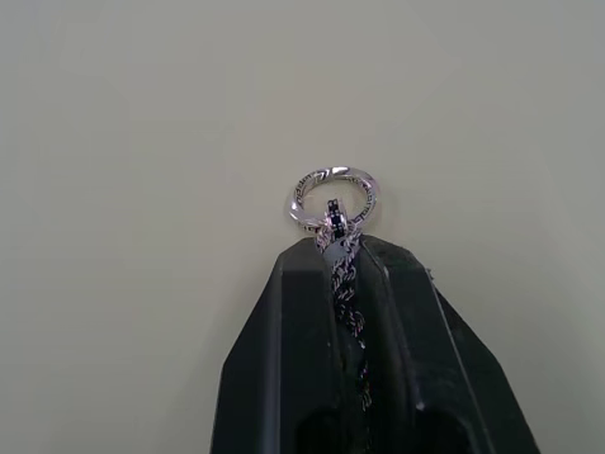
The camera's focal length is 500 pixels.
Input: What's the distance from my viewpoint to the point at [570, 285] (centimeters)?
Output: 10
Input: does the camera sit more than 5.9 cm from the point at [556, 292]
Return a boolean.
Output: true
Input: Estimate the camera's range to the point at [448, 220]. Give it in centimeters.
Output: 11
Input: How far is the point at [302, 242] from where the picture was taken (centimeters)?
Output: 10
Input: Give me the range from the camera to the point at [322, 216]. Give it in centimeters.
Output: 11
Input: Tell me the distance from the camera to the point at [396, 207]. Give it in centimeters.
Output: 11
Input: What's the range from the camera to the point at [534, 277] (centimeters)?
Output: 10
